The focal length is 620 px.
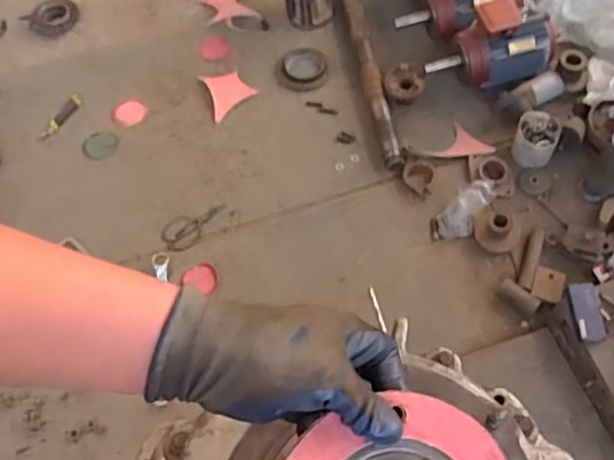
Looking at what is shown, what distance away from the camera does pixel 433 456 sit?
1.272 ft

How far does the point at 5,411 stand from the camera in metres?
1.456

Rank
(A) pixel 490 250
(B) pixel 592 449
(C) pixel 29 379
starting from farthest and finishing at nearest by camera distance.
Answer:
1. (A) pixel 490 250
2. (B) pixel 592 449
3. (C) pixel 29 379

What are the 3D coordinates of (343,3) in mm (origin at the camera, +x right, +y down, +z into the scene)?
(119, -710, 1963)

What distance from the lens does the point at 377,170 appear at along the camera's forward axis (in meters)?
1.676

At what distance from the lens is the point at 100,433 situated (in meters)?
1.423

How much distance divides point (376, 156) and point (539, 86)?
519mm

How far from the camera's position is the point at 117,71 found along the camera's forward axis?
6.393 feet

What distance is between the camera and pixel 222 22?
197.4 cm

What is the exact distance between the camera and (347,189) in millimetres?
1675

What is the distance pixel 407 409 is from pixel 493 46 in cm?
147.2

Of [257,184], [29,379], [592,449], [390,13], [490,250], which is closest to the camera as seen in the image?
[29,379]

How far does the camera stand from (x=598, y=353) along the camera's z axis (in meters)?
1.339

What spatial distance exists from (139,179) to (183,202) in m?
0.144

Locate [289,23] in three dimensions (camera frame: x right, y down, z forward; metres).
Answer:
(-0.050, -0.645, 1.973)

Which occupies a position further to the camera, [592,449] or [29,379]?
[592,449]

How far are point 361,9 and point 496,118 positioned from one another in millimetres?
591

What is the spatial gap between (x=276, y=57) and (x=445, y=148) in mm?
597

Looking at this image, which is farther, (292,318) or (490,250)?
(490,250)

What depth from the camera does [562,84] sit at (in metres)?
1.738

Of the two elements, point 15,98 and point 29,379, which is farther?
point 15,98

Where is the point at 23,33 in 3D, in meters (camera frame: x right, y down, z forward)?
(-0.866, -0.605, 2.045)

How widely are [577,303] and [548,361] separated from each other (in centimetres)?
15.3
